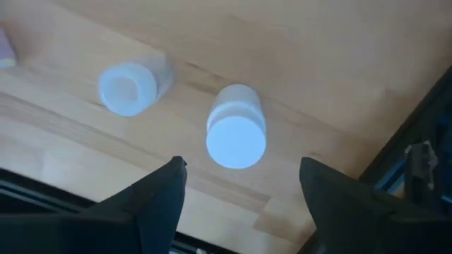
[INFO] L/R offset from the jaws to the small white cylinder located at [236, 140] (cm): 0.5 to the left
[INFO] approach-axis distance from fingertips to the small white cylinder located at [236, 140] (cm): 2.1
